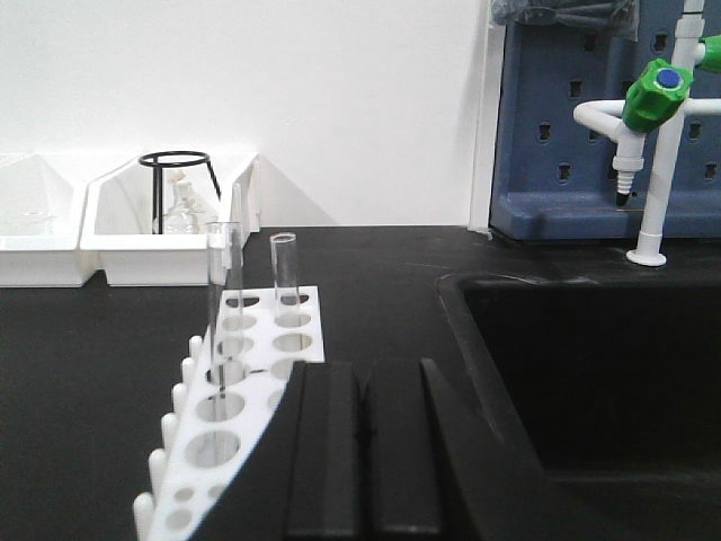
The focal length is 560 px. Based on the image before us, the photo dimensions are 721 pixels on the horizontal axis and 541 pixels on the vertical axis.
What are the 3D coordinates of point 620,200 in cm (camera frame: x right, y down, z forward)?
(24.4, -5.1, 52.9)

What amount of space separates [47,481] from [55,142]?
0.571 meters

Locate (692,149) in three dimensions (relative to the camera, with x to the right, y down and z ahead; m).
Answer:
(0.464, -0.147, 0.788)

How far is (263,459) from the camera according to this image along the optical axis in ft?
0.272

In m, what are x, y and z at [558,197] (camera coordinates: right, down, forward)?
(0.277, -0.079, 0.785)

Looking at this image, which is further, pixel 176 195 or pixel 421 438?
pixel 176 195

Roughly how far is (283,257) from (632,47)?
62.6cm

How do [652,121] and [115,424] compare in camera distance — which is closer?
[115,424]

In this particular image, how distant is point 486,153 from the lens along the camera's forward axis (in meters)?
0.794

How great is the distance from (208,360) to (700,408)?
0.651m

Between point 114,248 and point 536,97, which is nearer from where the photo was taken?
point 114,248

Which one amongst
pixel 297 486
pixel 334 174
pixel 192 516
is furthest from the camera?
pixel 334 174

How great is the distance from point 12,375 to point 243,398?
0.303 metres

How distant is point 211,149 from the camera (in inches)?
31.23

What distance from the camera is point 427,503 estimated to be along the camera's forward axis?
0.252 ft

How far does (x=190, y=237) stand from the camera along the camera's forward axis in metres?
0.596

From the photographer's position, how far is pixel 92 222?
60.1cm

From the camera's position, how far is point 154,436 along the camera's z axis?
1.292 feet

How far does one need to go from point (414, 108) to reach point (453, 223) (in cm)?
18.1

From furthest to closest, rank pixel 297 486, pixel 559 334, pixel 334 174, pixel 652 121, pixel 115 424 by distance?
pixel 334 174 → pixel 559 334 → pixel 652 121 → pixel 115 424 → pixel 297 486

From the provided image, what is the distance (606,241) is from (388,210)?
0.303 metres

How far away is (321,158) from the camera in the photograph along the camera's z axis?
2.632ft

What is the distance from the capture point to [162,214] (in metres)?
0.643
